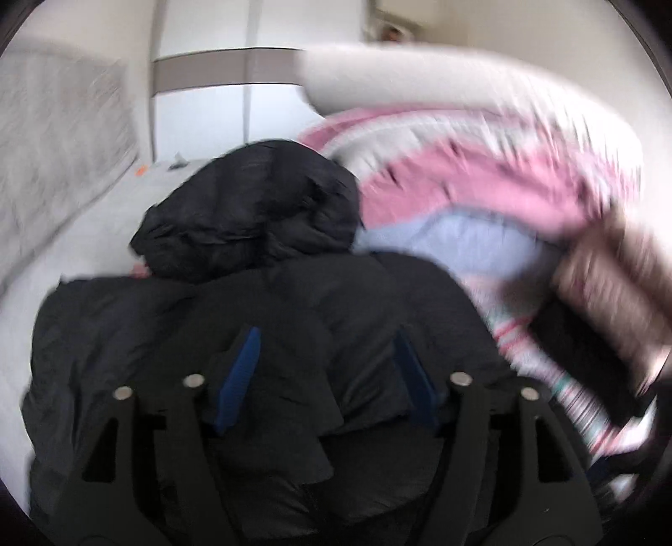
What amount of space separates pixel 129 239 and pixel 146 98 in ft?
5.230

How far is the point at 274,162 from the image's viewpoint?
318mm

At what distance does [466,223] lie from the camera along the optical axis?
40.9 centimetres

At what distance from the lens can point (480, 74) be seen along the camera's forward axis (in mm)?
305

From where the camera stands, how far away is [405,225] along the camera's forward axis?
0.394 meters

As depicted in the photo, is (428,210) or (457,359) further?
(428,210)

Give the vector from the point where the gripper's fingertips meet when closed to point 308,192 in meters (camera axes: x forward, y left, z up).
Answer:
(0.178, 0.022, 0.128)

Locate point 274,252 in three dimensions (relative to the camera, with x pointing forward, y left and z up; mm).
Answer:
(342, 70, 22)

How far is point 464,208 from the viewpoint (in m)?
0.391

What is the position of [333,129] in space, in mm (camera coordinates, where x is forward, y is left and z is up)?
(362, -10, 217)

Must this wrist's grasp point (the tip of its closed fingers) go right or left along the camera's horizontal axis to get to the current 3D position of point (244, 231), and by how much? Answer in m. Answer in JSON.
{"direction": "left", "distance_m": 0.114}

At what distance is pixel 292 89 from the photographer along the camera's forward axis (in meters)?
1.614

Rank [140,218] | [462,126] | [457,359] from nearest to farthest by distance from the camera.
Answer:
[457,359] → [462,126] → [140,218]

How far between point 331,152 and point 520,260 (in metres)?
0.419

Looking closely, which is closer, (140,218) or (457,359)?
(457,359)

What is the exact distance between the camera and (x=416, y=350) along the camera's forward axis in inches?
3.54

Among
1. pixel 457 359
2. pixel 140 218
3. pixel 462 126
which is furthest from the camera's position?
pixel 140 218

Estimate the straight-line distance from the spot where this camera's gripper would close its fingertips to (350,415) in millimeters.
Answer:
88

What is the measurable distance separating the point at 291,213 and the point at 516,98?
475 mm

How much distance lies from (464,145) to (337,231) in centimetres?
24.0

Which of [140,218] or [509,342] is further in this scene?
[140,218]

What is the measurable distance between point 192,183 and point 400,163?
0.312 metres

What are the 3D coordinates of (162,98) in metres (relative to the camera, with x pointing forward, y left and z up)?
(1.307, 1.217, 1.261)

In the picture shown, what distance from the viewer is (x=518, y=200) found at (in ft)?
1.158

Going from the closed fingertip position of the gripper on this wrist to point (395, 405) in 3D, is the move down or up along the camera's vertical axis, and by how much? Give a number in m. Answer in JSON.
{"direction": "down", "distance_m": 0.073}

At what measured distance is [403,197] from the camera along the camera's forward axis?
15.04 inches

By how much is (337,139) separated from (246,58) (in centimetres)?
181.5
